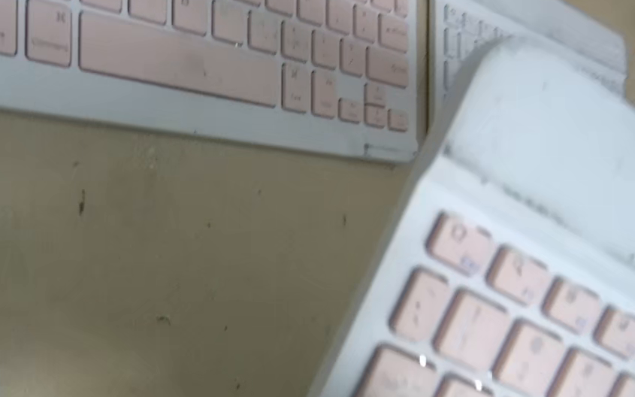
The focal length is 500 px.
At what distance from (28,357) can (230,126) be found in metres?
0.101

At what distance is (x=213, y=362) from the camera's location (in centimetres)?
18.4

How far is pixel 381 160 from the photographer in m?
0.242

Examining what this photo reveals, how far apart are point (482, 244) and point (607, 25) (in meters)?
0.375

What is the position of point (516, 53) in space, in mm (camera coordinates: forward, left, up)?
(106, -38, 26)

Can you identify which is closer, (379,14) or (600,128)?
(600,128)

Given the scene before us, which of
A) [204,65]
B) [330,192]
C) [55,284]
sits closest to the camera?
[55,284]

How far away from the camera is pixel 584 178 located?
11.3 centimetres

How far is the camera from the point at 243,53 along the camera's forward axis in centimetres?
19.3

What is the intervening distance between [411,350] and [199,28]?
0.132 m

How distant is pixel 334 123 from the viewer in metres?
0.222

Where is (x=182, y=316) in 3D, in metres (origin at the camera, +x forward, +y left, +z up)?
(0.177, 0.050, -0.040)

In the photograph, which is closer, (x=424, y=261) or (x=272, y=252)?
(x=424, y=261)

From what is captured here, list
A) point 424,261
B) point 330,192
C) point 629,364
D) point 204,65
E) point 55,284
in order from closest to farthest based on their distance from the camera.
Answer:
point 424,261
point 629,364
point 55,284
point 204,65
point 330,192

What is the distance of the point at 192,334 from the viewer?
0.588 ft

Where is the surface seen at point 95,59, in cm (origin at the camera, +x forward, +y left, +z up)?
(15.7, 7.2, 4.1)

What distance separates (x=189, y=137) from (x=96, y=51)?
0.132 feet

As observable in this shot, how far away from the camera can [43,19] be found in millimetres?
147

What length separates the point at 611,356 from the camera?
0.119 meters

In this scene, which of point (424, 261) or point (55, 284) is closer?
point (424, 261)

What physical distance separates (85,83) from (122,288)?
6.3cm

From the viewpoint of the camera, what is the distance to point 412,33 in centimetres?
25.6

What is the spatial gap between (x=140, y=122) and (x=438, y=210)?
109 millimetres
